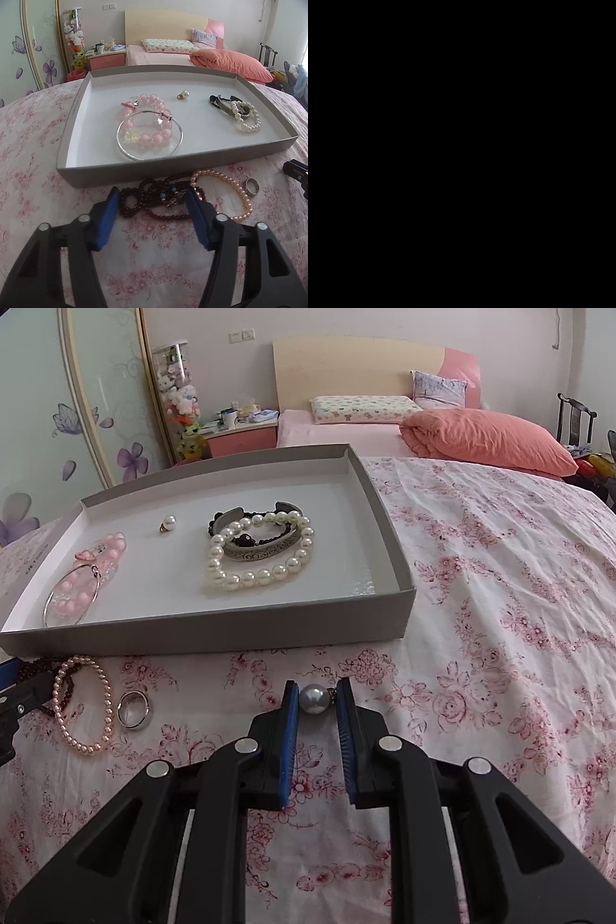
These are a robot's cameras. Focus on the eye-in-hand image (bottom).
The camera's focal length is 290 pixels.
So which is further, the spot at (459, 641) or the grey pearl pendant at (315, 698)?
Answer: the spot at (459, 641)
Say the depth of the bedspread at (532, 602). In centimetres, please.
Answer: Depth: 15.0 centimetres.
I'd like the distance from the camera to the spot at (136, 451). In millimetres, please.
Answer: 1382 millimetres, roughly.
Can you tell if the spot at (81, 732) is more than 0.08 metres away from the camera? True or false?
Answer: true
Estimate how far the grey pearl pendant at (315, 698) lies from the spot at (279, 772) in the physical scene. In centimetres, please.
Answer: Straight line: 5.3 centimetres.
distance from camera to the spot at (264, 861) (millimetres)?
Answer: Around 83 millimetres.
